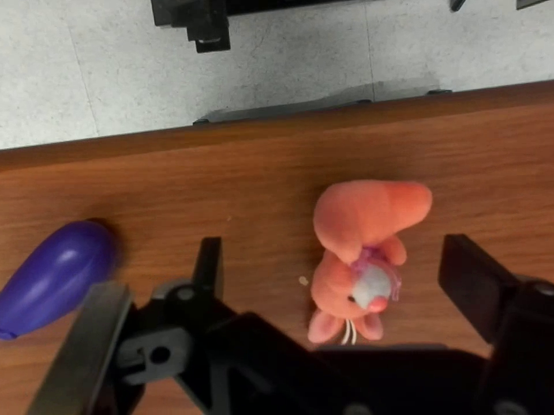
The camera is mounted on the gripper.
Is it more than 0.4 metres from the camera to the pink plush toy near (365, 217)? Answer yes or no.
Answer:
no
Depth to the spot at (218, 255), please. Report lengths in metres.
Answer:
0.142
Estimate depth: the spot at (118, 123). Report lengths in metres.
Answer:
0.944
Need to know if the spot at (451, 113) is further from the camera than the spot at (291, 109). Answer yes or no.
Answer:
no
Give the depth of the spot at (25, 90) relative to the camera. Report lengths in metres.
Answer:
0.919
